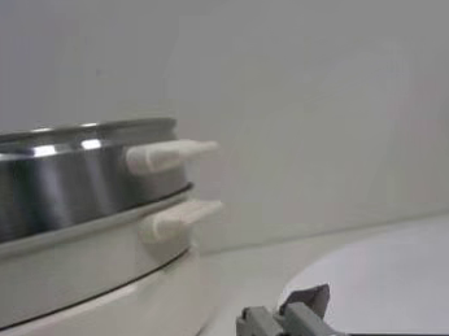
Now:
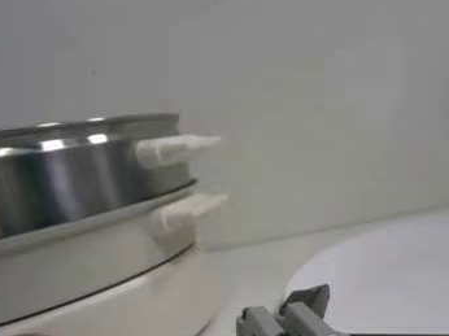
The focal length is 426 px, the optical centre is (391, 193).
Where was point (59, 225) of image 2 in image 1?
[48, 232]
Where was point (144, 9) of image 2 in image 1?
[149, 9]
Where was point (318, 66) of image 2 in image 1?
[323, 68]
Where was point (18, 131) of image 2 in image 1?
[9, 137]
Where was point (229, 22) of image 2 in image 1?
[233, 23]
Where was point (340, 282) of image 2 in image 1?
[339, 286]
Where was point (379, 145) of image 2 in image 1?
[384, 149]
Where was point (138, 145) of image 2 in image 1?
[128, 152]
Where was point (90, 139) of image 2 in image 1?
[83, 144]
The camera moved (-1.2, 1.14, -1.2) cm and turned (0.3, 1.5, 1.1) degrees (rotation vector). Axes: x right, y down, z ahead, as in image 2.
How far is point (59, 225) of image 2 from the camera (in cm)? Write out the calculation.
Match in image 1: (48, 232)
Lens distortion: too large to triangulate
Depth by eye ≈ 31.6 cm
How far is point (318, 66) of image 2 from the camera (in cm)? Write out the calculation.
Match in image 1: (323, 68)
Lens distortion: small
With the camera's turn undone = (323, 68) rotated by (-0.3, -1.5, -1.1) degrees = (309, 71)
Parallax in x = 309 - 318 = -9 px, too small to triangulate
Depth by eye ≈ 70.3 cm
